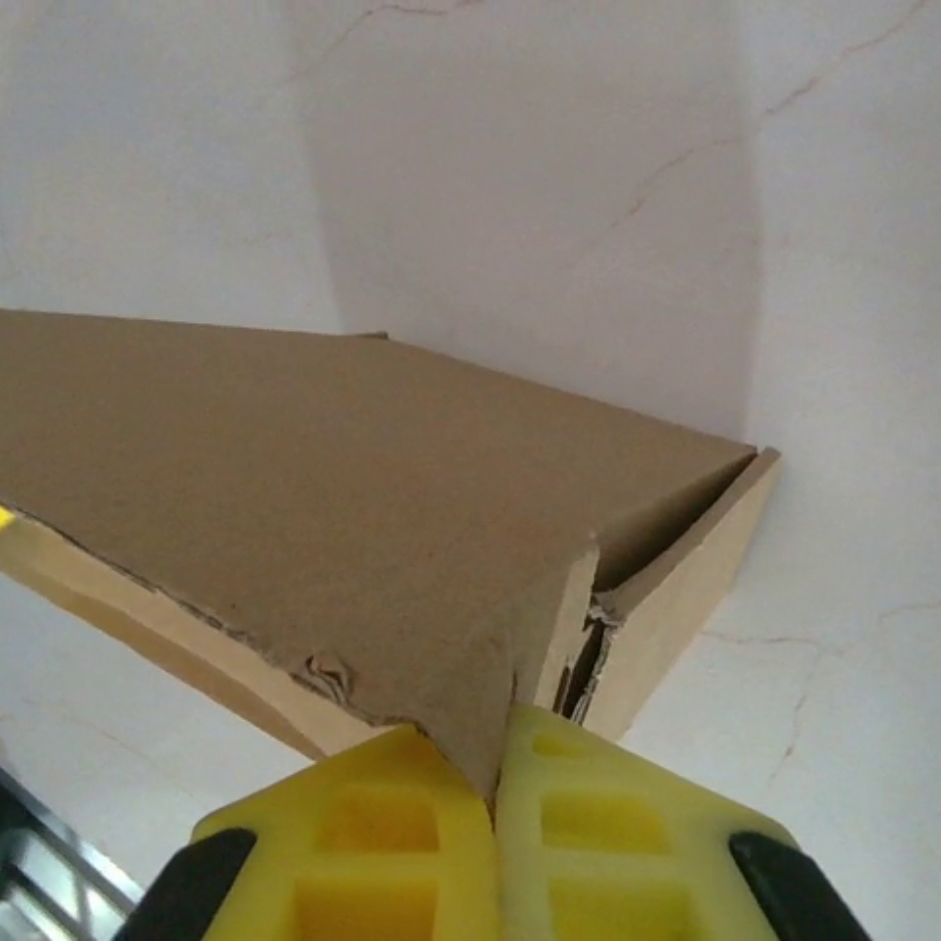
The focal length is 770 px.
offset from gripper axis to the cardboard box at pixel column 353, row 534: left: 1.9 cm / up: 1.7 cm
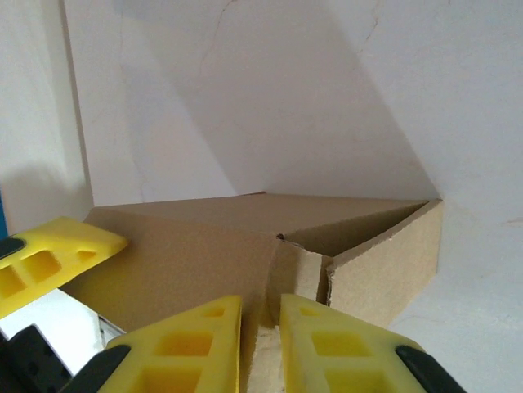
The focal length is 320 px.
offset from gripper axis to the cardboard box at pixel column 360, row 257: right: 3.5 cm / up: 0.1 cm
